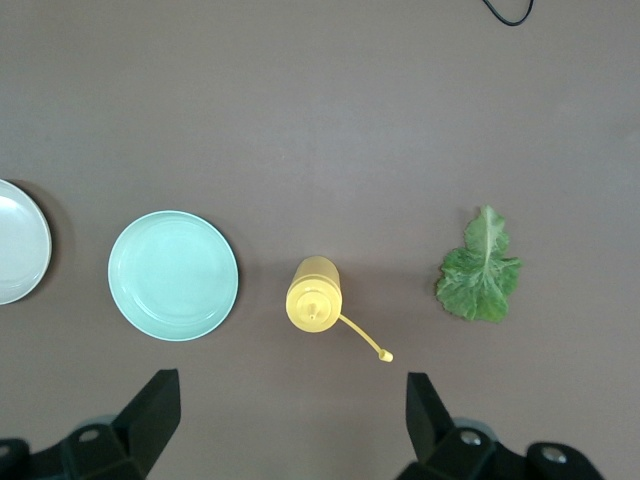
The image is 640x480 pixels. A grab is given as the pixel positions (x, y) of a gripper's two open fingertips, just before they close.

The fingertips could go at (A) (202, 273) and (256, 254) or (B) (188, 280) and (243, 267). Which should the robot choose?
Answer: B

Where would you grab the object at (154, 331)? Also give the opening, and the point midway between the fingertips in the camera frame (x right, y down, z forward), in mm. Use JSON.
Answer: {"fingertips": [[187, 277], [243, 268]], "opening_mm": 89, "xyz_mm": [-164, 48, 593]}

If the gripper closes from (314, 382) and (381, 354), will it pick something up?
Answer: No

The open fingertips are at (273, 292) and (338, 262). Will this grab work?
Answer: No

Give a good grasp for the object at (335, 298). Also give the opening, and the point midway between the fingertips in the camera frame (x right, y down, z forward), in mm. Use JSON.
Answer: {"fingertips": [[282, 305], [352, 308]], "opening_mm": 80, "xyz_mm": [-6, 75, 444]}

